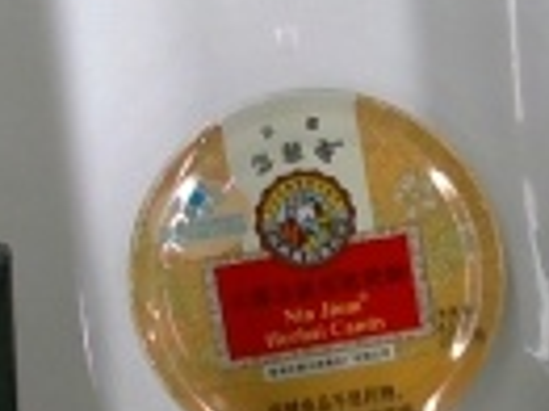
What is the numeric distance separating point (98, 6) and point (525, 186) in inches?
3.90

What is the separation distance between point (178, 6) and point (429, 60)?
0.06 meters

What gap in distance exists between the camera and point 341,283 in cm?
17.2

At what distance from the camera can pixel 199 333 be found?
6.83 inches

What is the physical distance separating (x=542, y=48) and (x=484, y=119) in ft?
0.06

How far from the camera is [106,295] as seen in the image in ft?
0.65

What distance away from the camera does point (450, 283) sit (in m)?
0.17

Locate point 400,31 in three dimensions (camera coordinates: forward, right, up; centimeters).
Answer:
(19.6, 2.6, 3.7)

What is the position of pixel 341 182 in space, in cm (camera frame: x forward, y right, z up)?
(17.0, 1.2, 0.4)

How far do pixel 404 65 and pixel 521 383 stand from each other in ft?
0.24

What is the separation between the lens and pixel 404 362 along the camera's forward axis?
0.17m

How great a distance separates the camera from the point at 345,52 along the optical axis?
19.5 cm

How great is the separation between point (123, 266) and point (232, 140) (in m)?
0.05

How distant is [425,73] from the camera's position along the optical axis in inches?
7.72

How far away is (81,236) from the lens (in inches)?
7.76

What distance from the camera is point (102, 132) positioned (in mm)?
196

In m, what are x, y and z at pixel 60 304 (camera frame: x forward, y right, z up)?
(0.197, -0.047, -0.022)
